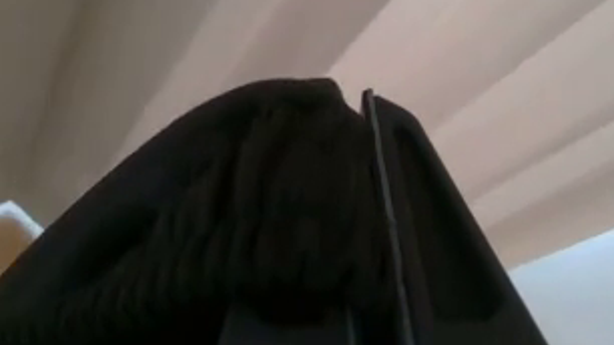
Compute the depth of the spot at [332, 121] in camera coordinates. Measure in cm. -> ~11.1 cm
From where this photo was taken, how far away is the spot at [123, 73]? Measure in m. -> ~0.808 m
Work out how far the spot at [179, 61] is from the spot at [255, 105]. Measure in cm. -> ~67.7 cm
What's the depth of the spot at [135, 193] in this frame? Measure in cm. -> ~10.7 cm
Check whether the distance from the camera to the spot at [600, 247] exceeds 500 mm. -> yep
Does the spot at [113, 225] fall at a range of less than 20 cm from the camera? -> yep
